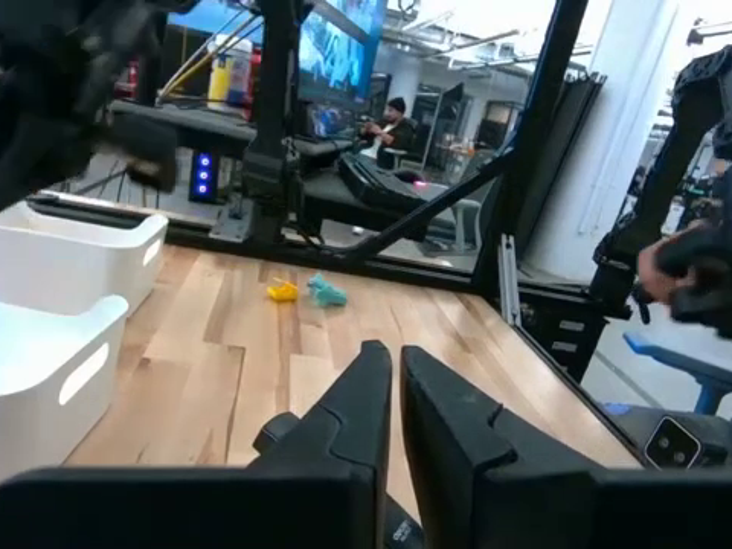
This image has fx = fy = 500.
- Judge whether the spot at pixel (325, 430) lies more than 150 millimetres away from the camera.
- no
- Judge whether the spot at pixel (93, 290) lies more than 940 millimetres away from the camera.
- no
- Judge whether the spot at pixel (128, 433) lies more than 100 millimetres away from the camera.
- yes
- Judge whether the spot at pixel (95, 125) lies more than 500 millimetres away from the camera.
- no
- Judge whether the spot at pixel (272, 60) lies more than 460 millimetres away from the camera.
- yes
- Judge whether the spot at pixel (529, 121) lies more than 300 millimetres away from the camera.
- yes
